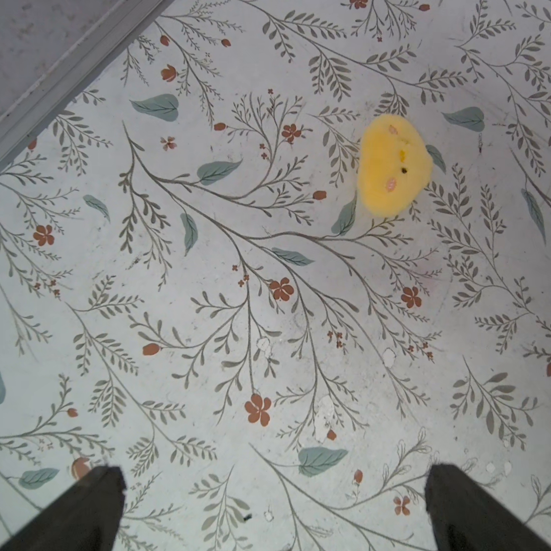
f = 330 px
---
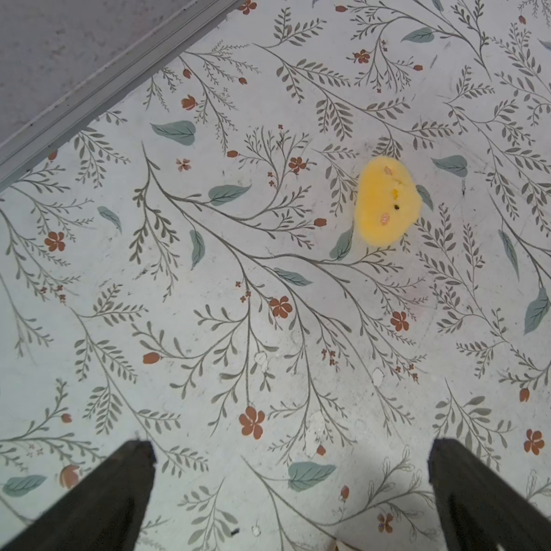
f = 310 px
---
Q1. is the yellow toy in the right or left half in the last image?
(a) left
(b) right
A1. b

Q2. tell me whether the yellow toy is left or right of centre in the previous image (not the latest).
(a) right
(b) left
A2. a

